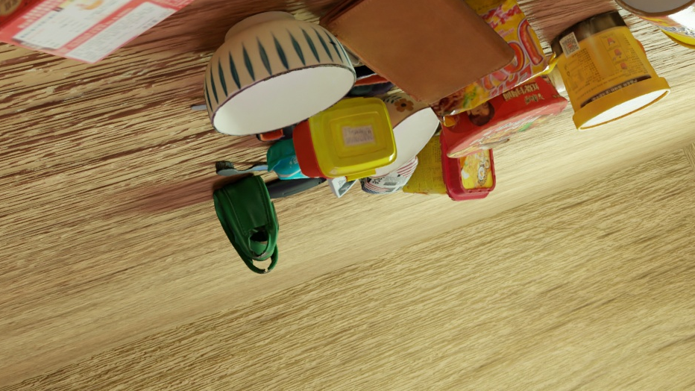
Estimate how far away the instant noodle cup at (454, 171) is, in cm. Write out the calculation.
Endpoints: (403, 187), (494, 187)
True span ~ 14.4 cm
Span in pixels = 494 - 403 = 91 px
Focal length ~ 680 px
Depth = focal length * true span / span in pixels = 680 * 14.4 / 91 = 107.6 cm
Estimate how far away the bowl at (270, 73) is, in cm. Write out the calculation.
Endpoints: (204, 74), (355, 73)
True span ~ 11.7 cm
Span in pixels = sqrt((355 - 204)**2 + (74 - 73)**2) = 151 px
Depth = focal length * true span / span in pixels = 680 * 11.7 / 151 = 52.7 cm
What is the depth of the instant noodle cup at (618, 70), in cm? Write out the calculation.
Endpoints: (584, 19), (626, 116)
True span ~ 13.0 cm
Span in pixels = sqrt((626 - 584)**2 + (116 - 19)**2) = 106 px
Depth = focal length * true span / span in pixels = 680 * 13.0 / 106 = 83.4 cm
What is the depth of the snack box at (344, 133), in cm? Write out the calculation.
Endpoints: (292, 138), (394, 138)
True span ~ 10.6 cm
Span in pixels = 394 - 292 = 102 px
Depth = focal length * true span / span in pixels = 680 * 10.6 / 102 = 70.7 cm
